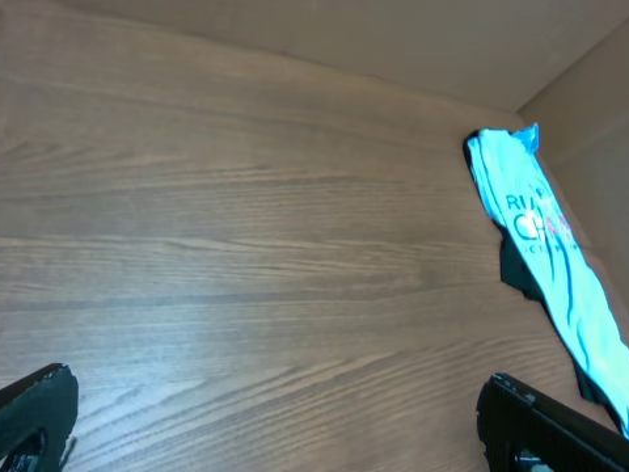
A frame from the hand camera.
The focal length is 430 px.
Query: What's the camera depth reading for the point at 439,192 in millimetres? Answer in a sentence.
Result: Looking through the camera, the point at 439,192 is about 793 mm away.
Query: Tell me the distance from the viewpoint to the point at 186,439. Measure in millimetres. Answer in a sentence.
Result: The distance between the lens and the point at 186,439 is 397 mm.
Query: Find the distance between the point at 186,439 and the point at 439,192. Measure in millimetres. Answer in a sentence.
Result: The actual distance between the point at 186,439 and the point at 439,192 is close to 595 mm.
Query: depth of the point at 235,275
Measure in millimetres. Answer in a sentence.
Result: Measured from the camera, the point at 235,275 is 507 mm away.
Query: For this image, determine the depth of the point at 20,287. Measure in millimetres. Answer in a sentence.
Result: The camera is separated from the point at 20,287 by 384 mm.
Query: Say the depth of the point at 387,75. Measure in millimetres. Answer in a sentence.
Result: In this image, the depth of the point at 387,75 is roughly 881 mm.
